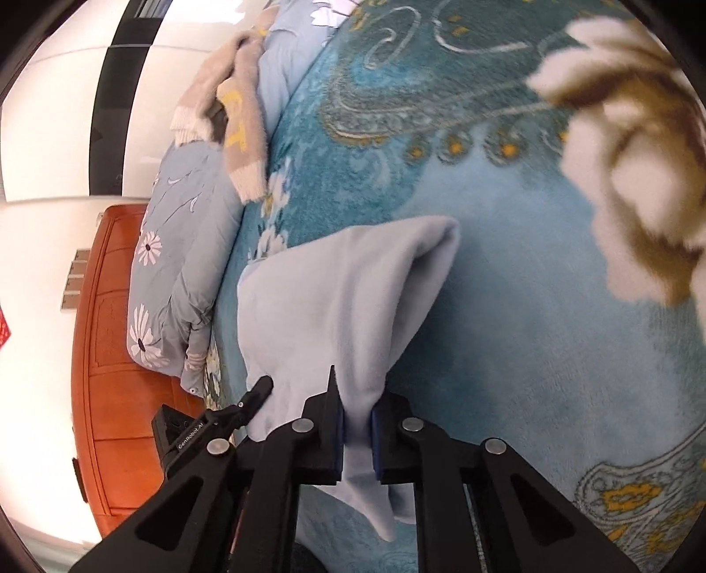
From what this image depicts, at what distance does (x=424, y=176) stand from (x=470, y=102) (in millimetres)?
48

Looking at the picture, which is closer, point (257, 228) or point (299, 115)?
point (299, 115)

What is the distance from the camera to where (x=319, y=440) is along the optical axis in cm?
7.7

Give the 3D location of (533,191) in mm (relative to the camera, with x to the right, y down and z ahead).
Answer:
(68, -42, 80)

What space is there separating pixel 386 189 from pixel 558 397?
0.437 ft

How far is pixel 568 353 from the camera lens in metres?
0.071

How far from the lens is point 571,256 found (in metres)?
0.070

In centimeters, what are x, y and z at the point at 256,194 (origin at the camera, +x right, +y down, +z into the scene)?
(-12.0, -13.4, 30.3)

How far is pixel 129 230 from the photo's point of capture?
100.4cm

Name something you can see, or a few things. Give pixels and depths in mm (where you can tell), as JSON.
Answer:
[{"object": "pale blue floral quilt", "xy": [177, 247], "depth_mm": 733}, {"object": "orange wooden headboard", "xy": [119, 397]}]

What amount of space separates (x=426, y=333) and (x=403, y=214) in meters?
0.062

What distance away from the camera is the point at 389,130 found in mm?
141

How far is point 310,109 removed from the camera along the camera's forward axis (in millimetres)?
219

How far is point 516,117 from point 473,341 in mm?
100

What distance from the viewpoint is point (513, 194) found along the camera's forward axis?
0.285 ft

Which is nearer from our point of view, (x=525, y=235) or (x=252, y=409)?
(x=525, y=235)

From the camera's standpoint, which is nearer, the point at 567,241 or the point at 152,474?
the point at 567,241

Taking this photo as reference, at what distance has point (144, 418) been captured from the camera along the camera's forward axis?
664 mm
